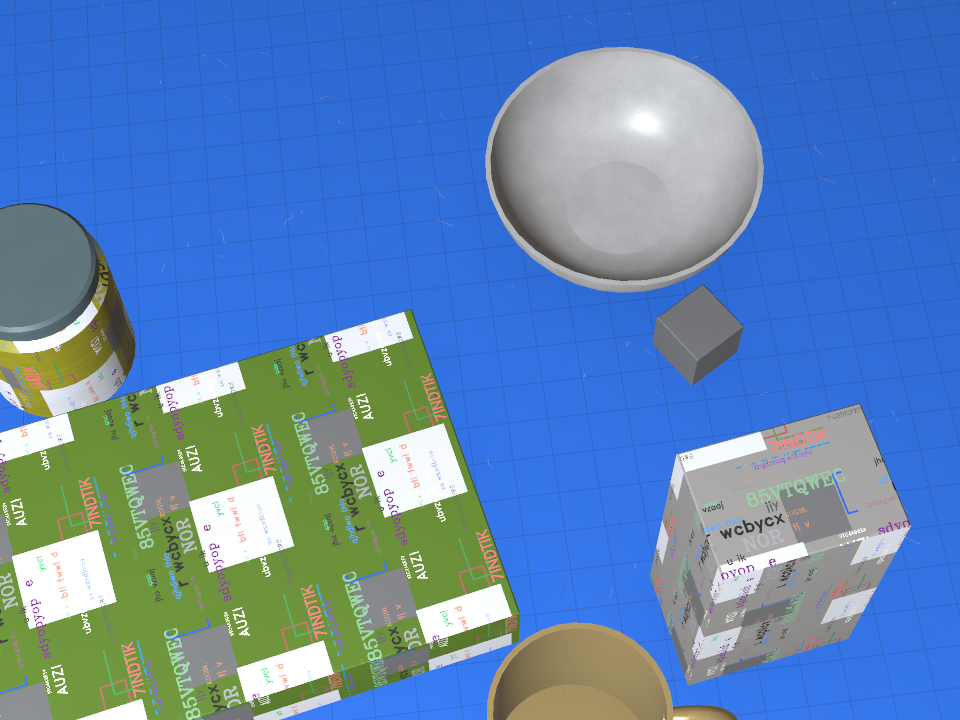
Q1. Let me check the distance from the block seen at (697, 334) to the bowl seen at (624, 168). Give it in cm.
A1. roughly 14 cm

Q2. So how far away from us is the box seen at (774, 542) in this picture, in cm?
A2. roughly 86 cm

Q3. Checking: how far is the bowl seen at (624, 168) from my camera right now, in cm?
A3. roughly 115 cm

